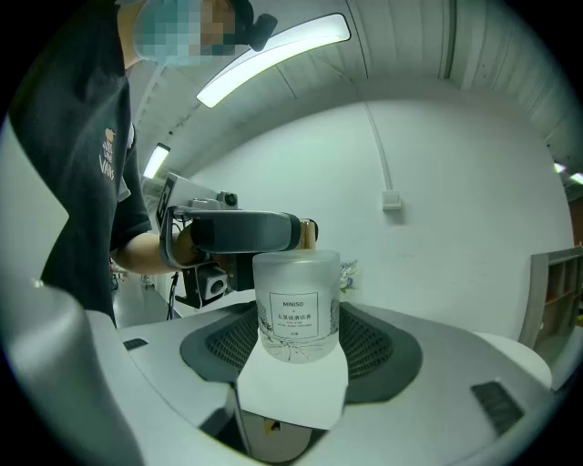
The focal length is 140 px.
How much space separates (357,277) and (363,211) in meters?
0.348

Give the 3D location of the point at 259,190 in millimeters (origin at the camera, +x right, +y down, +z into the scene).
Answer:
(-276, -328, 1090)

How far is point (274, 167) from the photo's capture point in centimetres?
106.7

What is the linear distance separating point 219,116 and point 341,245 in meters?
2.092

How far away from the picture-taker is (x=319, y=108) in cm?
99.2

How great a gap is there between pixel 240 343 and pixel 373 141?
1.079 meters

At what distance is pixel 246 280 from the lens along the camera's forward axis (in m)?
0.150

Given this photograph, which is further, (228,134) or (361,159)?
(228,134)

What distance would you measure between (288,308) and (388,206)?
72.4cm

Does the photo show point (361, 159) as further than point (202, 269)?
Yes

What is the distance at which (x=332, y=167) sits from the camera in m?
0.824

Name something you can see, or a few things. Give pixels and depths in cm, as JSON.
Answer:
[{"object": "small bottle", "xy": [296, 304], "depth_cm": 8.1}]

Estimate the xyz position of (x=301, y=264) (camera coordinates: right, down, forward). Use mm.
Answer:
(6, 21, 83)

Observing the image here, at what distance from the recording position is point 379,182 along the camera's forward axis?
674 millimetres

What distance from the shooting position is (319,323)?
82 mm

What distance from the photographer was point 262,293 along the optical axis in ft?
0.300

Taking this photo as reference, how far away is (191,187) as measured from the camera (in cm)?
12.2

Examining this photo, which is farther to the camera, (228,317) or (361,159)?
(361,159)
